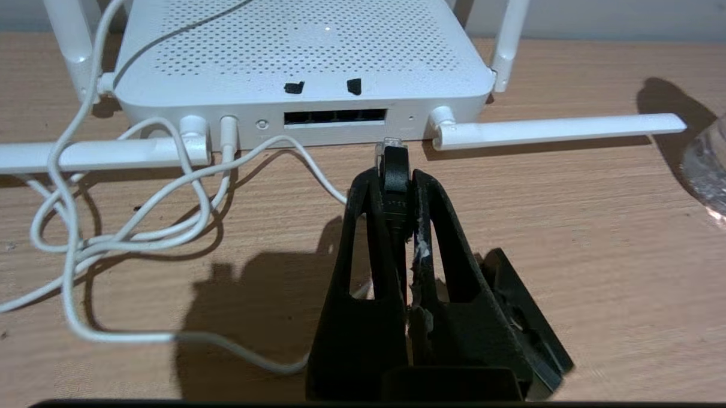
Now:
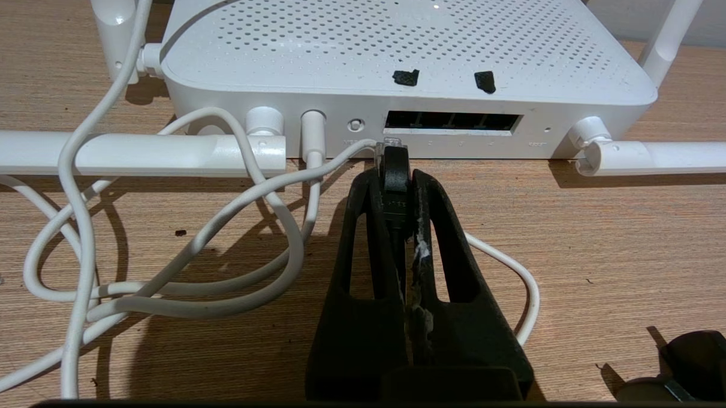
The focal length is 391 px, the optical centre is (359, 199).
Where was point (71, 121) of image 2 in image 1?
[50, 134]
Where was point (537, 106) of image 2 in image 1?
[395, 102]
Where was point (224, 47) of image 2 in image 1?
[160, 74]
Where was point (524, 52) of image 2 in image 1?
[390, 61]
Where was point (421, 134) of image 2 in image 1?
[314, 127]
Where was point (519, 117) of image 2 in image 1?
[386, 110]
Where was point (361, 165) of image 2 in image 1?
[273, 153]
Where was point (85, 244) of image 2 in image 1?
[71, 215]
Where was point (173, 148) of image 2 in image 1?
[127, 149]
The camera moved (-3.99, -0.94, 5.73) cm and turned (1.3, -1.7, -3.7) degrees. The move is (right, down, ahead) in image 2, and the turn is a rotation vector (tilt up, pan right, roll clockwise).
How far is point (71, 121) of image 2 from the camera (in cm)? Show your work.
Match in image 1: (50, 134)
Lens distortion: small
With the camera's turn undone = (50, 134) rotated by (-1.3, 1.7, 3.7) degrees = (74, 126)
Parallax in y = 126 - 121 = 5 px, too small to triangulate
Depth by eye ≈ 15.2 cm
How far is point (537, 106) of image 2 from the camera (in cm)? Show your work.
Match in image 1: (395, 102)
Lens distortion: small
With the camera's turn undone = (395, 102) rotated by (-1.3, 1.7, 3.7) degrees = (412, 114)
Parallax in x = 412 - 537 = -125 px
Pixels from centre = 412 - 359 = 53 px
Depth = (focal length · move right - pixels from centre · move ahead) / parallax = (391 · (-3.99) - 53 · 5.73) / (-125) = (-1560.09 - 303.69) / (-125) = -1863.78 / (-125) = 14.9 cm
